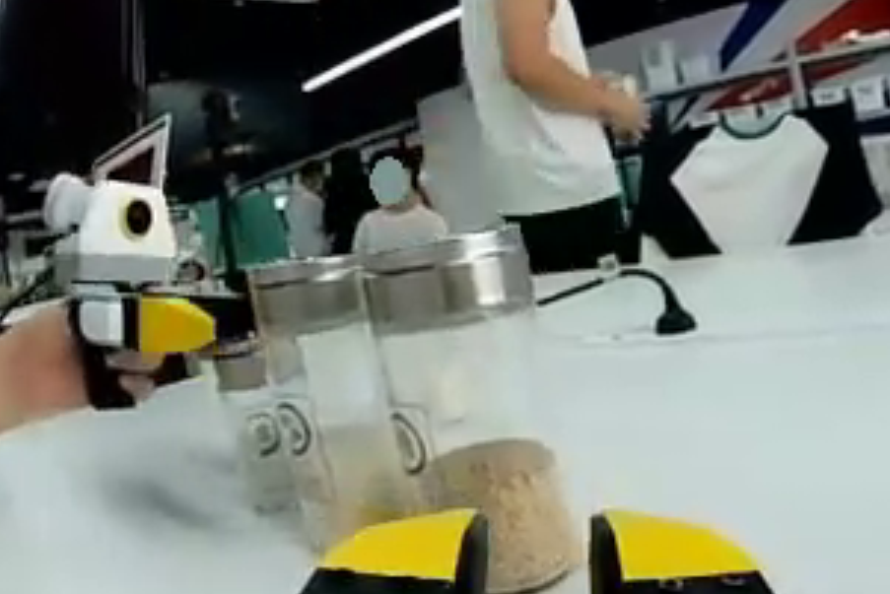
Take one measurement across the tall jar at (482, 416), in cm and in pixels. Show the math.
Real span ≈ 4.5 cm
Opposite edges: (396, 435), (532, 405)
Apparent span = √((532 − 396)² + (435 − 405)²) = 139 px
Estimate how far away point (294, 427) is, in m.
0.23
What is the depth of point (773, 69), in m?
4.94
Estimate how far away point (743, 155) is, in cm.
119.2
